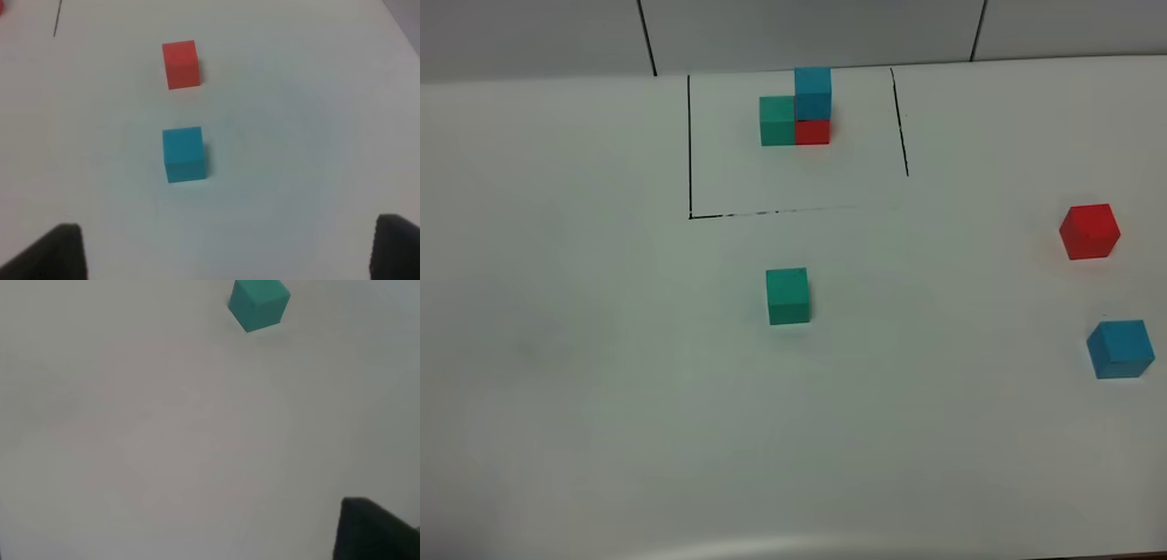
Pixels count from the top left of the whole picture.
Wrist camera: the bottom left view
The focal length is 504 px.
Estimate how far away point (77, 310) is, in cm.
51.0
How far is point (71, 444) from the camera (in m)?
0.415
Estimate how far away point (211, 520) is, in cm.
38.3
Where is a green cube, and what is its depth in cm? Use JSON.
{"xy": [259, 301], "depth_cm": 48.1}
